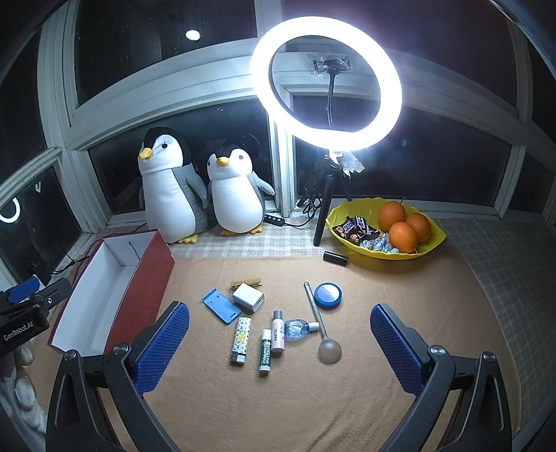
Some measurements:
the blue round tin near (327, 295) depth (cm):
36
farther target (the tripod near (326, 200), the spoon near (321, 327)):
tripod
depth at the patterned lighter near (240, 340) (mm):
311
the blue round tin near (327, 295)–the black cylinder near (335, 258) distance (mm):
95
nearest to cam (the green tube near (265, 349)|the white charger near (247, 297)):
green tube
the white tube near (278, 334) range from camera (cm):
31
